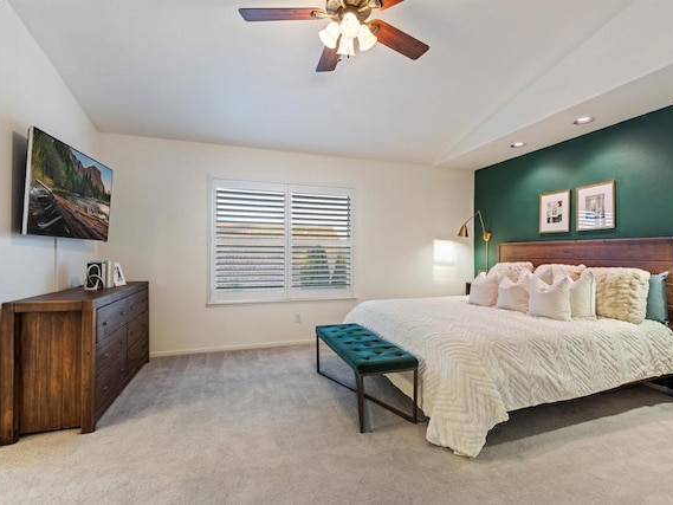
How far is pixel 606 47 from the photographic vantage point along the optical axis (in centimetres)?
269

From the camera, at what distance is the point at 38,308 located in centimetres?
226

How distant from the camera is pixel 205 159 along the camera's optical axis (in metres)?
4.26

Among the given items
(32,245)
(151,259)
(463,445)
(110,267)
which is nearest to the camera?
(463,445)

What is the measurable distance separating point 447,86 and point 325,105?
4.02 ft

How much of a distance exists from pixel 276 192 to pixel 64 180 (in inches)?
86.8

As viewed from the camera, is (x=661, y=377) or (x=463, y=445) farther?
(x=661, y=377)

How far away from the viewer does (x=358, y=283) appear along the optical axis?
488cm

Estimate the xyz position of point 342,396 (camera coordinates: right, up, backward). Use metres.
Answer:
(0.05, -1.19, -2.90)

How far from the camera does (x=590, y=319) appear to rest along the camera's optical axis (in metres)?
2.82

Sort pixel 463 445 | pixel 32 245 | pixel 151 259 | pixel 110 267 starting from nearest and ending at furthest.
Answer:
1. pixel 463 445
2. pixel 32 245
3. pixel 110 267
4. pixel 151 259

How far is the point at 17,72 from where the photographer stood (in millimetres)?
2390

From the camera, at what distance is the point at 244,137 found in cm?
414

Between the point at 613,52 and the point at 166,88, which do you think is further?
the point at 166,88

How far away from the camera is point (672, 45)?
89.8 inches

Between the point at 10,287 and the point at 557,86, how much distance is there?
4482 millimetres

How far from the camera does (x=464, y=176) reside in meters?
5.40

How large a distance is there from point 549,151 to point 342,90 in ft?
8.54

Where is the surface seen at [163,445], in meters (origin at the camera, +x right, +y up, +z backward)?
(-1.07, -1.20, -2.21)

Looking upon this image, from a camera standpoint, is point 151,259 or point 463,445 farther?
point 151,259

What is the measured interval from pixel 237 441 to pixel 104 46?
3.05 meters

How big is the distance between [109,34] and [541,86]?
3.66m

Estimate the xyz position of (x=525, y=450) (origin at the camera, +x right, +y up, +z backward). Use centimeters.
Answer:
(116, -121, -211)
